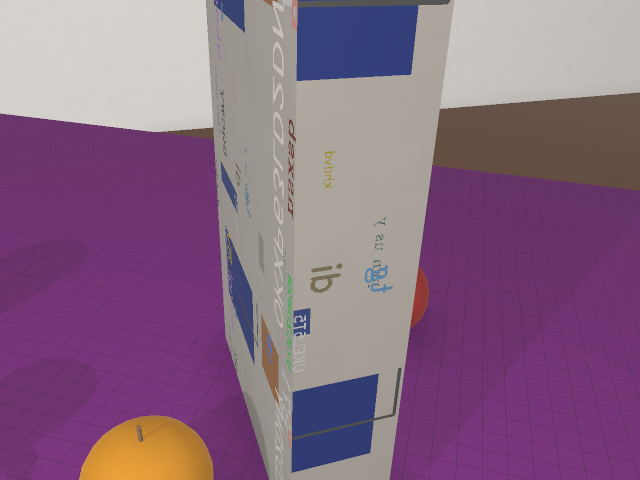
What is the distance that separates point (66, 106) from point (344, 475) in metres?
2.990

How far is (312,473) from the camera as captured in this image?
0.307m

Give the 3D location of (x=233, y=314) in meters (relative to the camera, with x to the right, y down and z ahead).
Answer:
(-0.062, 0.053, 0.428)

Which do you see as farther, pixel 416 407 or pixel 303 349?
pixel 416 407

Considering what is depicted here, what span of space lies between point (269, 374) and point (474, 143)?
117.70 inches

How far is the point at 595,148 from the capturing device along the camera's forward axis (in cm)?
312.8

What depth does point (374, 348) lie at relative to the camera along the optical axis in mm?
277

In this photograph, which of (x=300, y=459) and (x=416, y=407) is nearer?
(x=300, y=459)

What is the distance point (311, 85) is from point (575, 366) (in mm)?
372

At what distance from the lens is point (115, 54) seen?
287.8cm

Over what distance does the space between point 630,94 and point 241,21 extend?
4.443 m

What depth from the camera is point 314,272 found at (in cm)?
24.4

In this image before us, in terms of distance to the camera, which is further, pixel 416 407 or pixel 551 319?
pixel 551 319

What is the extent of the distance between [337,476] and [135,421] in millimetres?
115

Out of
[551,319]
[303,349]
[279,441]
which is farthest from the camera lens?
[551,319]

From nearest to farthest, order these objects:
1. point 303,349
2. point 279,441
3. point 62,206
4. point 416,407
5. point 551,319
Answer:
point 303,349, point 279,441, point 416,407, point 551,319, point 62,206

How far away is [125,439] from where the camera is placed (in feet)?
1.032

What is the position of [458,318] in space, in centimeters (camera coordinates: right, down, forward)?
(12.2, 6.9, 52.4)

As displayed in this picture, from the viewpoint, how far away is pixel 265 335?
319mm

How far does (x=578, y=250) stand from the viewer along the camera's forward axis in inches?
25.00

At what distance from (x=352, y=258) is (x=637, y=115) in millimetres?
3988

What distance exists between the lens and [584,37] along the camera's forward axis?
147.23 inches

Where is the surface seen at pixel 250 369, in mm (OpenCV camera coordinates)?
(-45, 84, 386)
